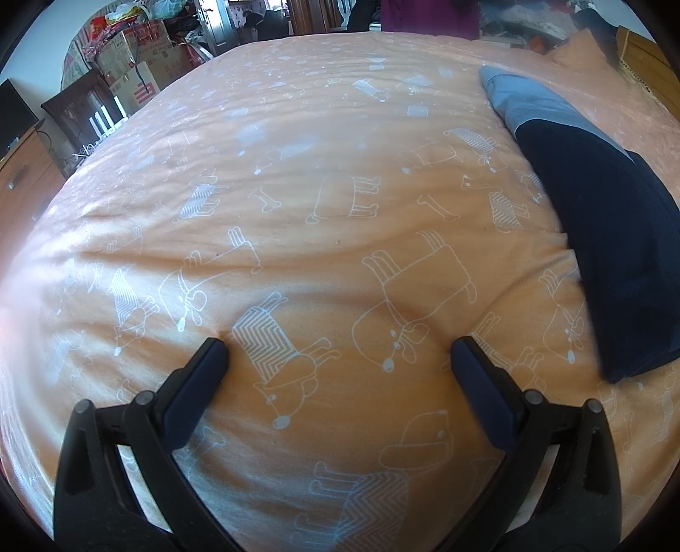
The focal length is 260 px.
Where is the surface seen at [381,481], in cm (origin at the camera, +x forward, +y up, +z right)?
(7.3, -7.7, 1.7)

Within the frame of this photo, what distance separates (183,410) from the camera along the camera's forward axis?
6.8 centimetres

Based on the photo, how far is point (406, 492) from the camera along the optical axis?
0.228ft

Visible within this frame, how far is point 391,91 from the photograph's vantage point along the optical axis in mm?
243

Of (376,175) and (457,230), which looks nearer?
(457,230)

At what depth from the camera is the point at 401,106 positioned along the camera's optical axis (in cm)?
21.8

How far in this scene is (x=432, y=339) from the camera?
0.331 feet

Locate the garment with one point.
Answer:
(612,237)

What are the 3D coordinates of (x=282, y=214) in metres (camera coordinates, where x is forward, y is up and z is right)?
(0.144, 0.033, -0.030)

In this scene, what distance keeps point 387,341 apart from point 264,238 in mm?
81

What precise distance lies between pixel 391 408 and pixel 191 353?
90mm

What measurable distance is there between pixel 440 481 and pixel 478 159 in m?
0.204

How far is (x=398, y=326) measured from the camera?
0.104 metres

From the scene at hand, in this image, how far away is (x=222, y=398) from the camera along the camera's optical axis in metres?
0.094

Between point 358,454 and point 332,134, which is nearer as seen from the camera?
point 358,454

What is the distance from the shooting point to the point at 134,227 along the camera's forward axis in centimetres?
15.8

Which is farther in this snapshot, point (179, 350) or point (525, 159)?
point (525, 159)

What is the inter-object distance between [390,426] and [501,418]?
1.65 inches
